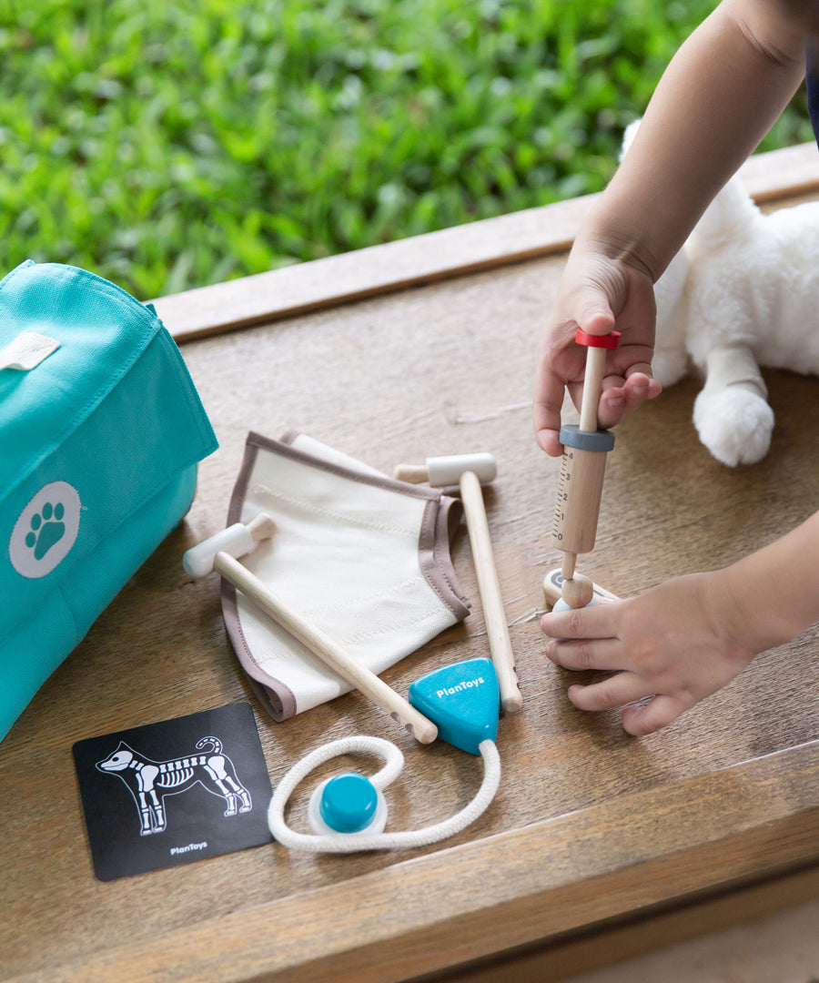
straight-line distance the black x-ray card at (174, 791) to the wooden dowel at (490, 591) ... 191 millimeters.
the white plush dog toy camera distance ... 848 millimeters.
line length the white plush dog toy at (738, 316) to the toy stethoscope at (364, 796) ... 373 millimeters.
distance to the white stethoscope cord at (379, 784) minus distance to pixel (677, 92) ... -115 millimeters.
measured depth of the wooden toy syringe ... 697 millimeters.
